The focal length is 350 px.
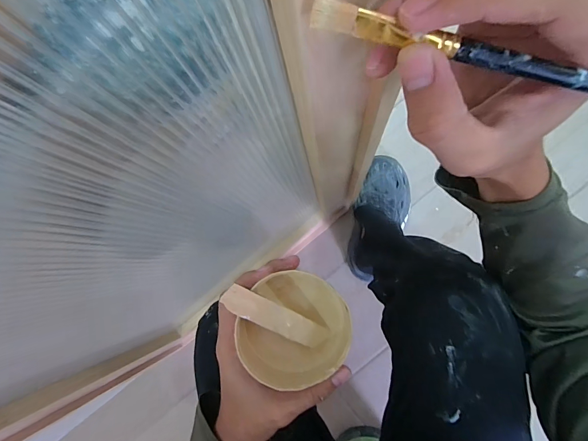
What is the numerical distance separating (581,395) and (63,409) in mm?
577

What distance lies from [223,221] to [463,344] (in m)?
0.778

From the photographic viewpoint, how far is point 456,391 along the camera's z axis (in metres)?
0.293

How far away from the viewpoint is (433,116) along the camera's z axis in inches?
5.14

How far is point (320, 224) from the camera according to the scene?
79.6 cm

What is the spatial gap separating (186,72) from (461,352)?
2.668 ft

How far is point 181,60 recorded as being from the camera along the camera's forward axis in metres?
0.823

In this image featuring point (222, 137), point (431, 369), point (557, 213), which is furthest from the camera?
point (222, 137)

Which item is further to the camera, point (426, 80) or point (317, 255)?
point (317, 255)

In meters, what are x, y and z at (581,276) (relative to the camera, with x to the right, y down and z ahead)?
(0.211, 0.042, 0.263)

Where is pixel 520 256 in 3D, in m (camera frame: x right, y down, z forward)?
(0.168, 0.028, 0.266)

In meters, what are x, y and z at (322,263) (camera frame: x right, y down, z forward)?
(0.063, 0.099, 0.806)

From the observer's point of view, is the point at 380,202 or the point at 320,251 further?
the point at 320,251

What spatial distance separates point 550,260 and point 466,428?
16.0 cm

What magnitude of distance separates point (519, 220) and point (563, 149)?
0.705 metres

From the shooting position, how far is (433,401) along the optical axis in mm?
318

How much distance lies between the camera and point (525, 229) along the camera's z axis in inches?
9.30

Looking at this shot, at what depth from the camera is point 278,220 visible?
0.966 meters

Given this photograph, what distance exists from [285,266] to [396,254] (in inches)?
7.05

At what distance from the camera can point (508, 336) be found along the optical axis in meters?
0.290

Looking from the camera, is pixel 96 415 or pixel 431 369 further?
pixel 96 415

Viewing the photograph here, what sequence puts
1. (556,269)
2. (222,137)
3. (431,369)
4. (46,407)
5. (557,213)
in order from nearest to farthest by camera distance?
(557,213) → (556,269) → (431,369) → (46,407) → (222,137)

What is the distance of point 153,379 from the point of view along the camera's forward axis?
2.819ft
